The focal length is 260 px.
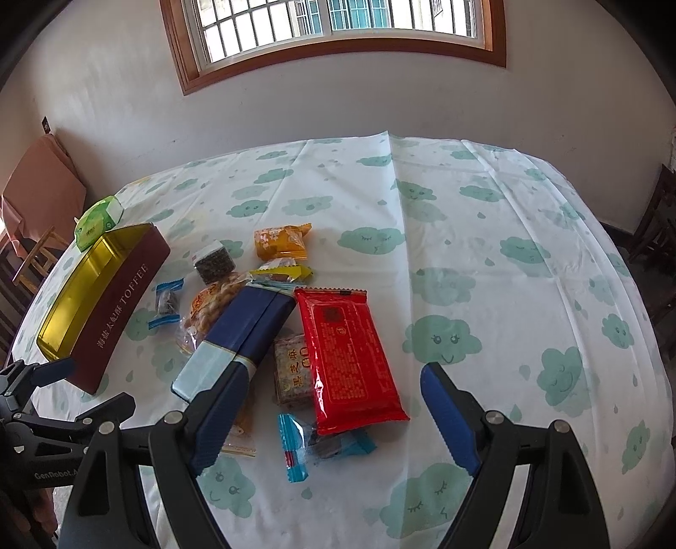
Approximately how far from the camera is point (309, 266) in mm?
257

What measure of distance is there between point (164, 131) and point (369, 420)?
1.716 m

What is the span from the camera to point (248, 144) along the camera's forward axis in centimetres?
113.2

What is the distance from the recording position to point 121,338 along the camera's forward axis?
230 millimetres

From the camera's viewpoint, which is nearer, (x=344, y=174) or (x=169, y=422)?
(x=169, y=422)

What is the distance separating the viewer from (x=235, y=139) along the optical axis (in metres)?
1.115

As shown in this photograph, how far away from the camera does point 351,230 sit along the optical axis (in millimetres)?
284

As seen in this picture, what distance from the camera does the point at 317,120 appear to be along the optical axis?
100.4cm

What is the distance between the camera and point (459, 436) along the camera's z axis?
0.070 meters

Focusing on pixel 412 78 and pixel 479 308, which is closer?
pixel 479 308

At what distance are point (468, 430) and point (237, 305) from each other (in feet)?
0.591

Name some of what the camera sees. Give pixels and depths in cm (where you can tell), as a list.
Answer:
- wooden chair (38, 254)
- small blue-wrapped candy (321, 444): 13.0 cm
- red pack (349, 355): 16.7 cm

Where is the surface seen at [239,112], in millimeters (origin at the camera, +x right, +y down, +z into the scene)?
(-462, -886, 993)

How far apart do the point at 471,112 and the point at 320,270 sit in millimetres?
1153

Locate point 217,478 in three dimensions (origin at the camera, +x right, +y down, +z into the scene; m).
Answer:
(-0.084, 0.136, 0.139)

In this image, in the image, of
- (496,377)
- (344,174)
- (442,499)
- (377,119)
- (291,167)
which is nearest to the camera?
(442,499)

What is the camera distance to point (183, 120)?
3.346ft

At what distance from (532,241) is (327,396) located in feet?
0.955
